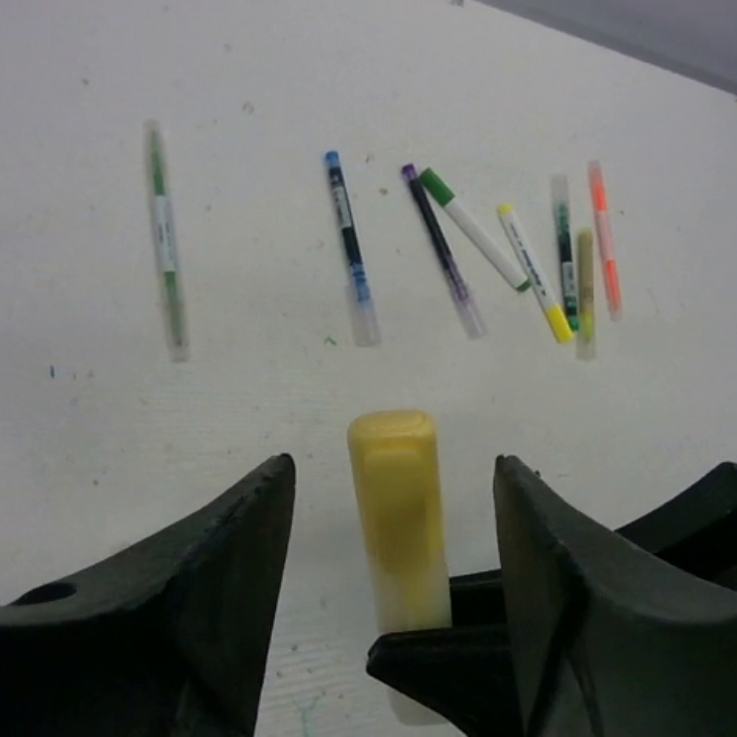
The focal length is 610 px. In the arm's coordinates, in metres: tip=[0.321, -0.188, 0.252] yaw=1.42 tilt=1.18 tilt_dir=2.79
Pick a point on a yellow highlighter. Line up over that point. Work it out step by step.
Yellow highlighter: at (392, 444)
Spot straight below the gripper: (375, 474)
Offset right in the picture: about 0.003 m
Offset up in the picture: about 0.008 m
Picture right, in the arm's axes = (cos(yaw), sin(yaw)) = (cos(1.42), sin(1.42)) = (0.150, 0.989)
Picture up, in the arm's axes = (-sin(yaw), cos(yaw)) = (-0.989, 0.150)
Move = offset right * picture right + offset up * picture up = 0.003 * (0.150, 0.989) + 0.008 * (-0.989, 0.150) = (-0.007, 0.004) m
Goal = tip + move = (0.321, -0.188) + (-0.007, 0.004) = (0.314, -0.184) m
Length of the move = sqrt((-0.007)^2 + 0.004^2) = 0.008 m
Lined up before moving (within 0.02 m)? 0.008 < 0.02, so yes
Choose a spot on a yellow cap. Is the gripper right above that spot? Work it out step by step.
Yellow cap: at (559, 323)
Spot straight below the gripper: (375, 474)
Offset right in the picture: about 0.242 m
Offset up in the picture: about 0.158 m
Picture right, in the arm's axes = (cos(yaw), sin(yaw)) = (cos(1.42), sin(1.42)) = (0.150, 0.989)
Picture up, in the arm's axes = (-sin(yaw), cos(yaw)) = (-0.989, 0.150)
Move = offset right * picture right + offset up * picture up = 0.242 * (0.150, 0.989) + 0.158 * (-0.989, 0.150) = (-0.120, 0.263) m
Goal = tip + move = (0.321, -0.188) + (-0.120, 0.263) = (0.201, 0.075) m
Length of the move = sqrt((-0.120)^2 + 0.263^2) = 0.289 m
Lined up (within 0.02 m)? 0.289 >= 0.02, so no
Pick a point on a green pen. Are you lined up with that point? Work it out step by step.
Green pen: at (156, 166)
Spot straight below the gripper: (375, 474)
Offset right in the picture: about -0.067 m
Offset up in the picture: about 0.207 m
Picture right, in the arm's axes = (cos(yaw), sin(yaw)) = (cos(1.42), sin(1.42)) = (0.150, 0.989)
Picture up, in the arm's axes = (-sin(yaw), cos(yaw)) = (-0.989, 0.150)
Move = offset right * picture right + offset up * picture up = -0.067 * (0.150, 0.989) + 0.207 * (-0.989, 0.150) = (-0.215, -0.035) m
Goal = tip + move = (0.321, -0.188) + (-0.215, -0.035) = (0.106, -0.223) m
Length of the move = sqrt((-0.215)^2 + (-0.035)^2) = 0.218 m
Lined up (within 0.02 m)? 0.218 >= 0.02, so no
